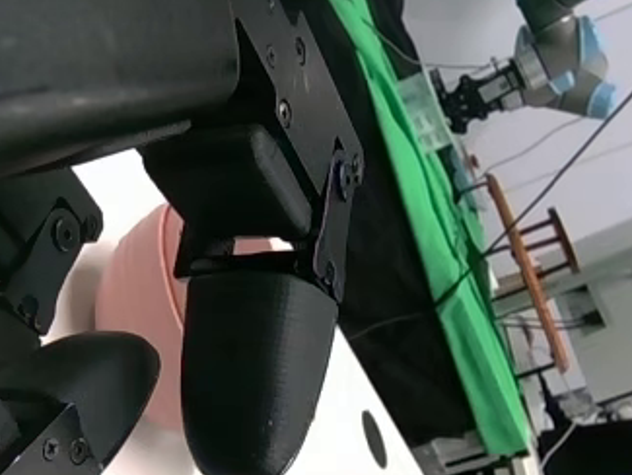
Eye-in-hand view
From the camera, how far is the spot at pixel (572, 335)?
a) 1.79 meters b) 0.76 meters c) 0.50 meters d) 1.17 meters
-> a
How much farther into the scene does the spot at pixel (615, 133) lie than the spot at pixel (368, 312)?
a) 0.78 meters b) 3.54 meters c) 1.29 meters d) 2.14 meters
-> c
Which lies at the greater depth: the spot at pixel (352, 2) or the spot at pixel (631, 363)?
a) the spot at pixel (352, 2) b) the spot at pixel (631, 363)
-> b
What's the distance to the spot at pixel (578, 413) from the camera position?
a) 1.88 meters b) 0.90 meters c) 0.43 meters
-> a
